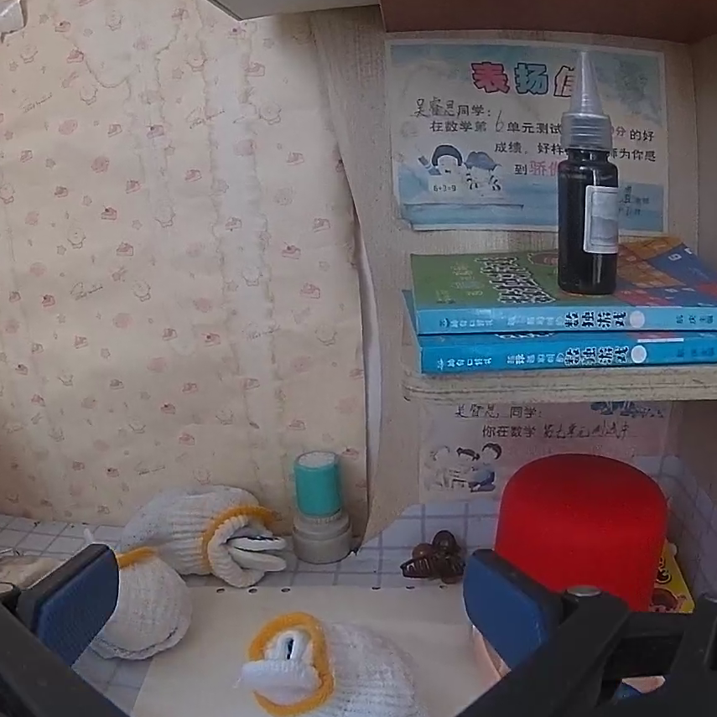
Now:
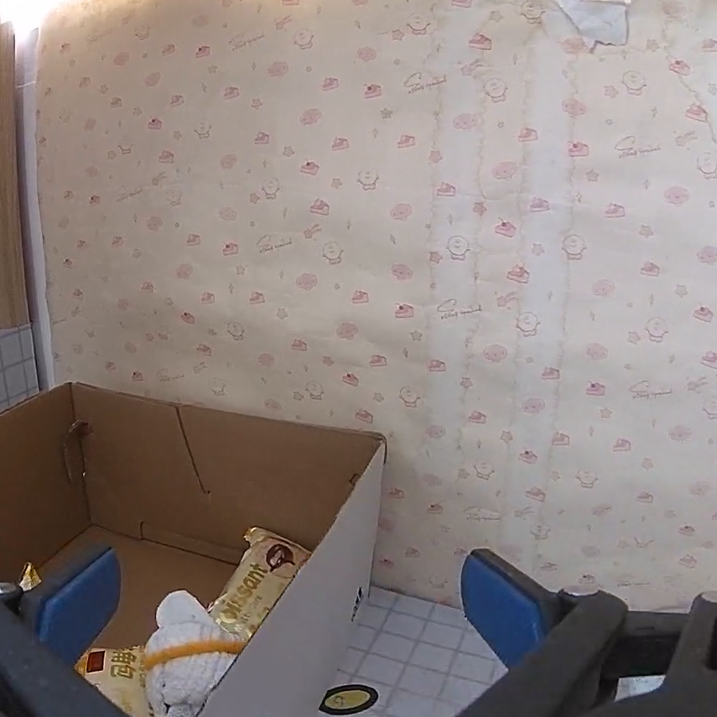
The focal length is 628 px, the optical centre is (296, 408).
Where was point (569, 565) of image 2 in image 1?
[92, 461]
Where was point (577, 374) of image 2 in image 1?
[31, 291]
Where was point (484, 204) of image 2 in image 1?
out of view
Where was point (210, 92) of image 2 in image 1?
out of view
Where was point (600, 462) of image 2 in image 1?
[70, 361]
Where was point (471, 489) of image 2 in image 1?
out of view
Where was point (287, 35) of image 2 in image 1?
out of view
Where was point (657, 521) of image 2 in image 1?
[138, 404]
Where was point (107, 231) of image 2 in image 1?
out of view
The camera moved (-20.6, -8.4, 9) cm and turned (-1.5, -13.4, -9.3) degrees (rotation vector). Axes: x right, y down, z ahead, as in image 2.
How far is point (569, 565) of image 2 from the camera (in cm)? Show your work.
Same point in image 1: (92, 461)
Lens distortion: too large to triangulate
Depth ≈ 34.0 cm
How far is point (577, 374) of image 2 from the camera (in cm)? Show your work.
Same point in image 1: (31, 291)
Lens distortion: too large to triangulate
Depth ≈ 29.8 cm
